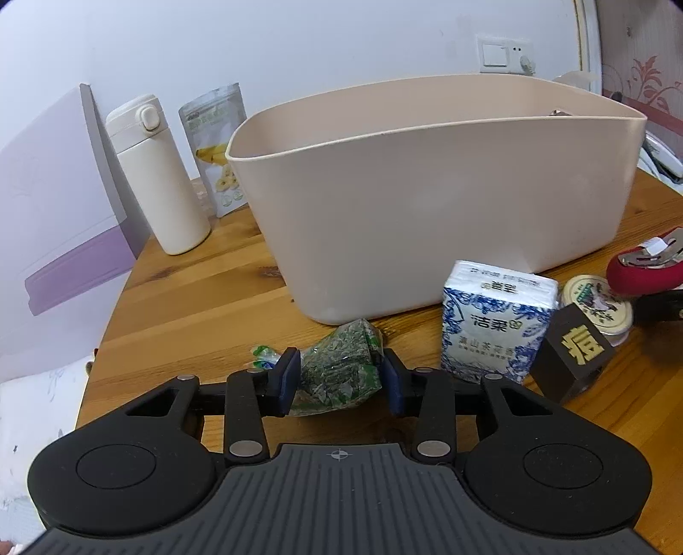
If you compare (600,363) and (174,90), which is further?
(174,90)

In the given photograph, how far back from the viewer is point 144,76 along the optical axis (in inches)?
16.41

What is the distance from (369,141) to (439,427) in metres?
0.102

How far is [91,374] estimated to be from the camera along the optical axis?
21.4cm

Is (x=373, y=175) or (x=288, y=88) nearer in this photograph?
(x=373, y=175)

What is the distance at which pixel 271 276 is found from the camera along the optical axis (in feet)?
0.868

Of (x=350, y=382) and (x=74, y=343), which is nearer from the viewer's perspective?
(x=350, y=382)

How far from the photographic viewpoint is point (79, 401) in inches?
19.02

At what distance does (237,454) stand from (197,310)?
218 millimetres

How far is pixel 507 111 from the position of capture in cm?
29.0

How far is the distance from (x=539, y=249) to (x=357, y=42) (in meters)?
0.536

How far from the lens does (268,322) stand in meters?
0.224

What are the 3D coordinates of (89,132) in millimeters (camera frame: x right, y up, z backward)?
(-452, 266, -394)

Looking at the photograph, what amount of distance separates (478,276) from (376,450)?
0.295ft

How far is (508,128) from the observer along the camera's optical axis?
114 mm

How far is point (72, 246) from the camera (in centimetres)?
46.7

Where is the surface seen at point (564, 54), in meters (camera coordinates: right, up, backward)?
(0.611, 0.614, -0.530)

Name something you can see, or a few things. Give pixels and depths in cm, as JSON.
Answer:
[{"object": "white flask", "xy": [158, 175], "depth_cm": 27.6}, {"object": "round tin", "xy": [598, 299], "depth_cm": 14.7}, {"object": "wooden table", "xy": [192, 295], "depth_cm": 27.0}, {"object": "large beige bin", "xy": [436, 188], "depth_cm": 13.3}, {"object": "gold character", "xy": [576, 354], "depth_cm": 11.7}, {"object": "blue-and-white tissue pack", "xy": [495, 325], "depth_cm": 12.2}]
